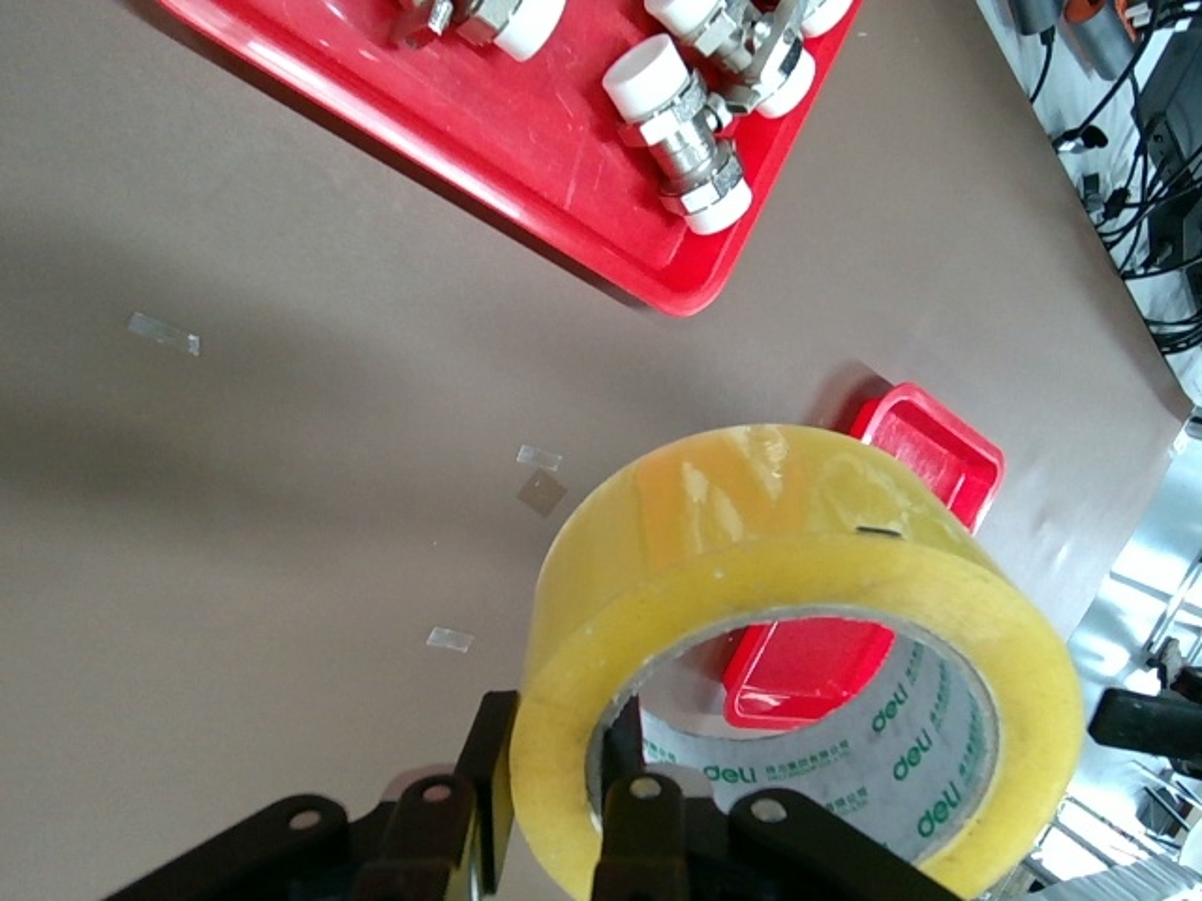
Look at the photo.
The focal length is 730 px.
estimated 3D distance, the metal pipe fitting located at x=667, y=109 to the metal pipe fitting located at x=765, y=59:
2.4 inches
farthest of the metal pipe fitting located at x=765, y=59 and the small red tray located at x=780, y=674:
the small red tray
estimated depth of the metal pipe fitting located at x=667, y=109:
14.6 inches
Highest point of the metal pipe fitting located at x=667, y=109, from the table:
1.9 inches
